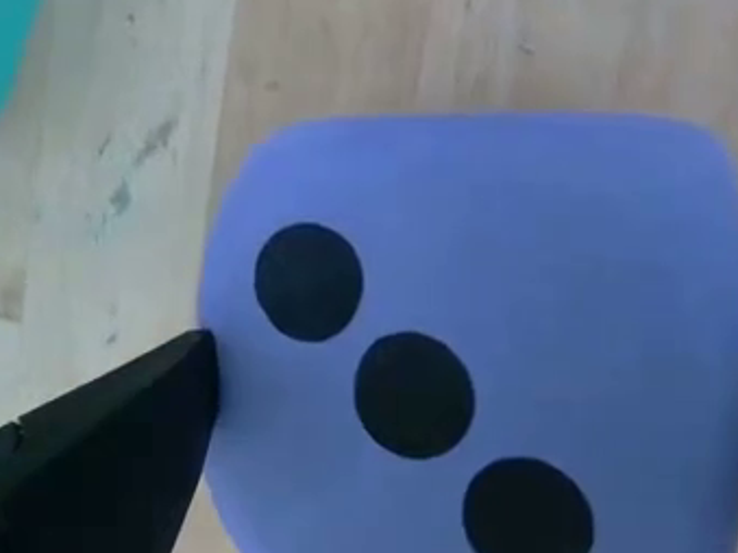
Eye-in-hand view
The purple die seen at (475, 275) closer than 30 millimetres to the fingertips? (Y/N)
Y

